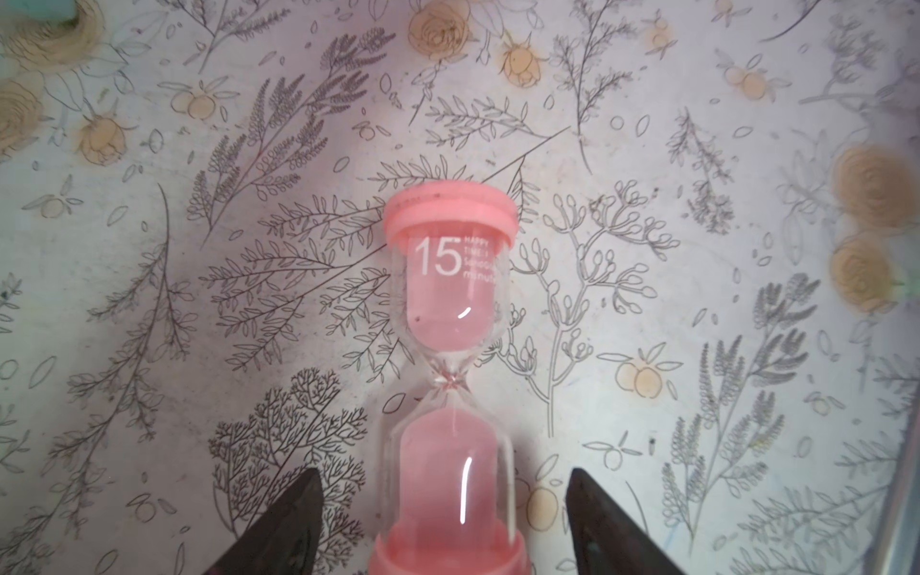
| remaining end effector advance to the pink timer | 3 centimeters |
| gripper-frame vertical shift to the pink timer | 6 centimeters up |
